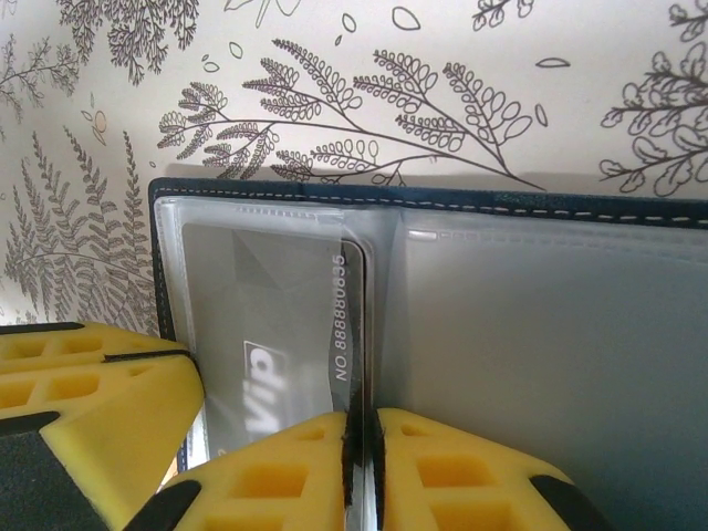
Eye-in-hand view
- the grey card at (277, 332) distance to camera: 11 centimeters
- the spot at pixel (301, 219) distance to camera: 10 centimeters
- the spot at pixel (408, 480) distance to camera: 6 centimeters
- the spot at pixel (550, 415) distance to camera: 8 centimeters
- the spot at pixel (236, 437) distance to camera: 13 centimeters
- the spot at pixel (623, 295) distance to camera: 7 centimeters
